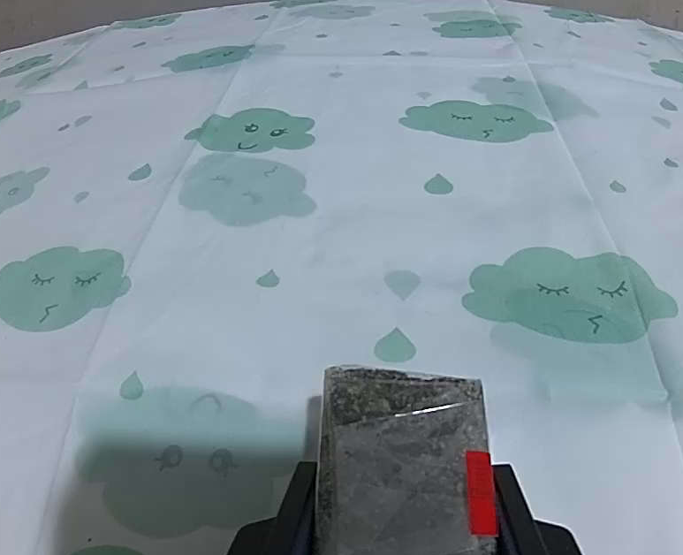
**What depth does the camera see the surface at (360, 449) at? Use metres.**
0.103 metres

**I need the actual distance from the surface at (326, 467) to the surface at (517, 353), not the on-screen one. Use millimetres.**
76 millimetres

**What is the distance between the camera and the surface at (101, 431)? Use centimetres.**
14.2 centimetres

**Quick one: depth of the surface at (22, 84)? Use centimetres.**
37.2 centimetres

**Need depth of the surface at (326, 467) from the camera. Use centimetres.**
10.1 centimetres

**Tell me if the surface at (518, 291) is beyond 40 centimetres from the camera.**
no

